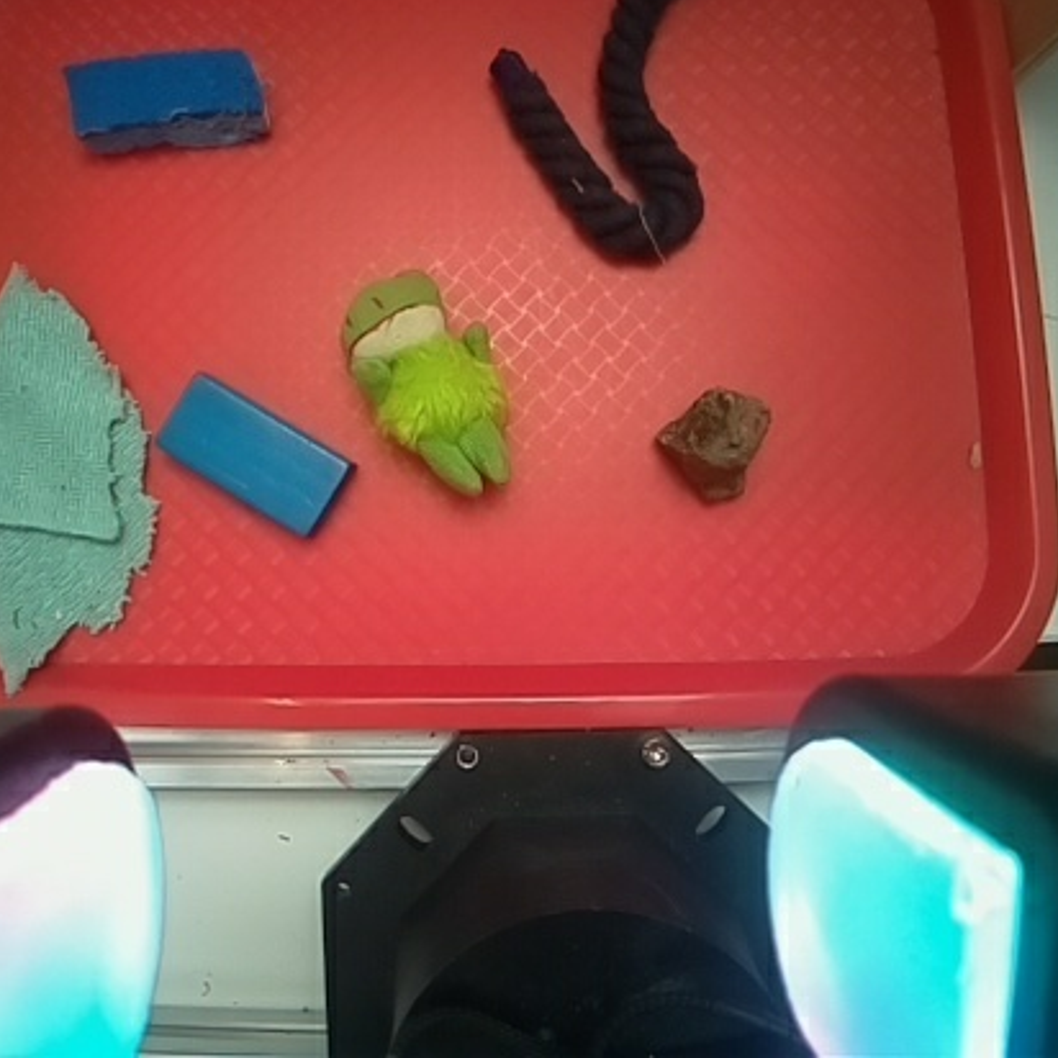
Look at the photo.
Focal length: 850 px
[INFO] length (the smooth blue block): 7cm
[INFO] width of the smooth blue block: 3cm
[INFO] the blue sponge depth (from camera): 31cm
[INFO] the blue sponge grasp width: 4cm
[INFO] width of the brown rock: 4cm
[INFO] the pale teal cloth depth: 32cm
